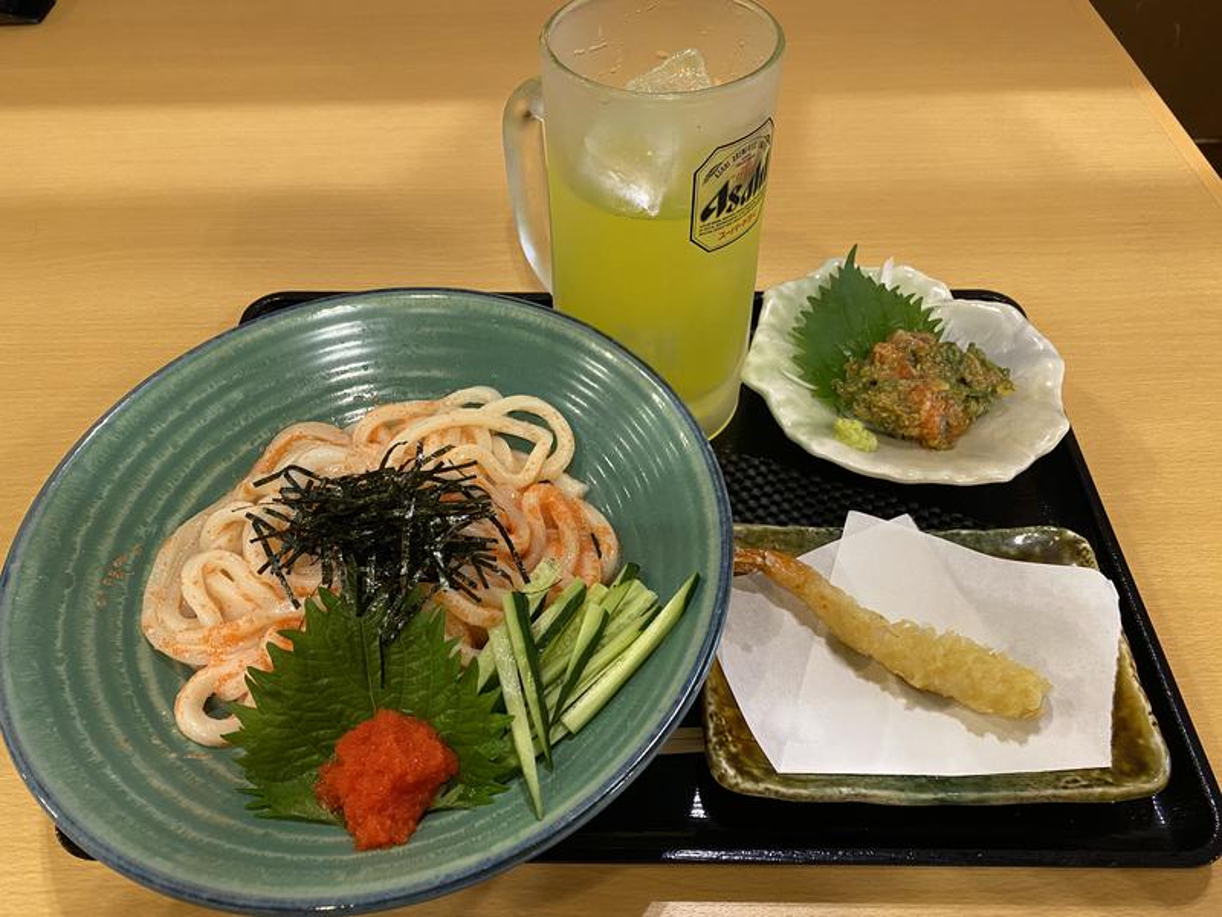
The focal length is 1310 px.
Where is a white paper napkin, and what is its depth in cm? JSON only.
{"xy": [908, 720], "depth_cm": 43.8}
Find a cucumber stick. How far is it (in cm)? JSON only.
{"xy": [517, 712], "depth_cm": 40.1}
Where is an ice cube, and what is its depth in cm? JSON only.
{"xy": [630, 167], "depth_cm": 46.2}
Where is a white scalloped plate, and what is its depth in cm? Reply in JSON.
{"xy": [898, 457], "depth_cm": 51.5}
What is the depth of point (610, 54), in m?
0.501
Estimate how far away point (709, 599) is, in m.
0.398
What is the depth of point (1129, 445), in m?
0.545
